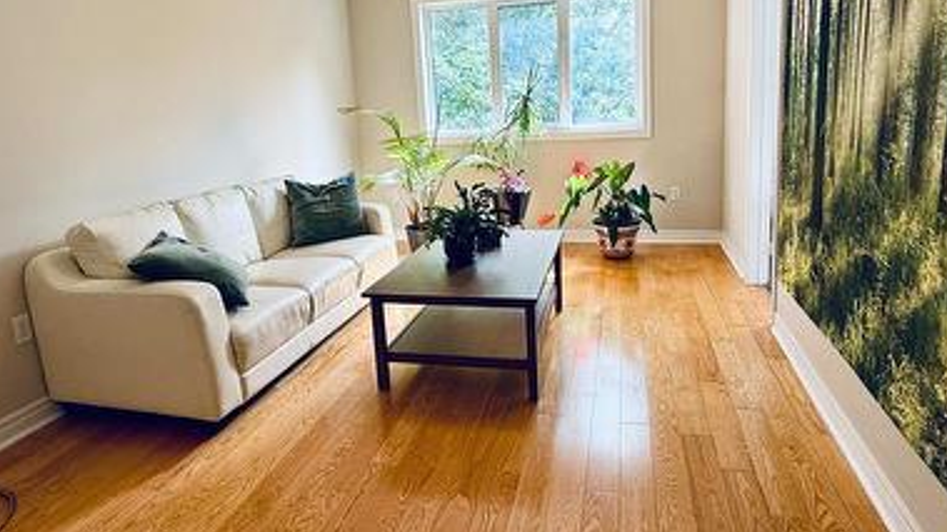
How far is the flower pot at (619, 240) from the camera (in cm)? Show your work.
Edges: (594, 230), (639, 230)
True size ≈ 32.9 cm
Size in pixels = 639 - 594 = 45 px
Focal length ≈ 600 px
Depth = focal length * true size / size in pixels = 600 * 32.9 / 45 = 438.7 cm
